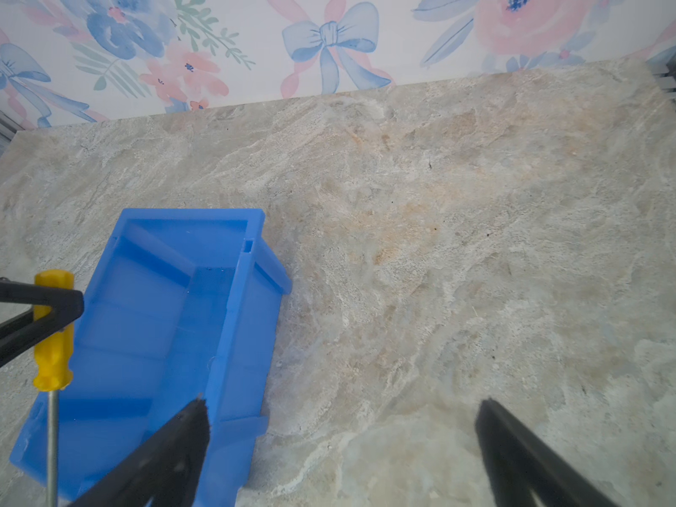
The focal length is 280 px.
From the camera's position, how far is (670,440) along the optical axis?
9.22 inches

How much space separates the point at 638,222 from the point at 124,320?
1.815 ft

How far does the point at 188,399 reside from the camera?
31.8cm

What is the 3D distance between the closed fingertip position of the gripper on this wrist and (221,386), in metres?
0.148

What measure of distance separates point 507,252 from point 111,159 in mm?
634

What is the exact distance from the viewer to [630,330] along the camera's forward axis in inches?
10.61

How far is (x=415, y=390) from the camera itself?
11.15 inches

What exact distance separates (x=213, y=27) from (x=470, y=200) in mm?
436

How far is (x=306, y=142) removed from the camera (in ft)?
1.446

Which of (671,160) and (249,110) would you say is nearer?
(671,160)

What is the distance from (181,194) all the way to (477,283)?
0.431 meters

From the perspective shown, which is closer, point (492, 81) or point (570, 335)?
point (570, 335)

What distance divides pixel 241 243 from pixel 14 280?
1.317ft

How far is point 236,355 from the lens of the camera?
0.247 meters

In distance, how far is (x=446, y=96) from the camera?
0.429m

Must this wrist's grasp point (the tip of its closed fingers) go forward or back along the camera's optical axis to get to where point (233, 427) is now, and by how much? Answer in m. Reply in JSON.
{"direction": "forward", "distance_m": 0.137}

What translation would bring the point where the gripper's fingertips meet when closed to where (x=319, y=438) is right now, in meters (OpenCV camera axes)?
(-0.019, 0.121, 0.188)

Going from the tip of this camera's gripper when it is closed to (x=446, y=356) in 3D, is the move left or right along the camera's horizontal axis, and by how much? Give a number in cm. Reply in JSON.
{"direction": "right", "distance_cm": 11.0}

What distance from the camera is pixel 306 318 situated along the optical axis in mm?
332

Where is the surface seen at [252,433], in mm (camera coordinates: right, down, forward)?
(-78, 155, 265)

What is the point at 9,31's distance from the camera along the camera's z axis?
0.447 metres

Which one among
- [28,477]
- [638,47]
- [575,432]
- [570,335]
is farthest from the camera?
[638,47]

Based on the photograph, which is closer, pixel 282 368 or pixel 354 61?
pixel 282 368

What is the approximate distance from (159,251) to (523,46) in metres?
0.557

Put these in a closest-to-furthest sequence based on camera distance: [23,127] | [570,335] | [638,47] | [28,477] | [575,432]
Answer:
[575,432] → [570,335] → [28,477] → [638,47] → [23,127]

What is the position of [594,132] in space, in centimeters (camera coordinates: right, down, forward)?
(33.4, -14.7, 36.0)

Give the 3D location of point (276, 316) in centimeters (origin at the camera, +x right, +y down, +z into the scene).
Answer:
(-7.0, 6.8, 33.0)
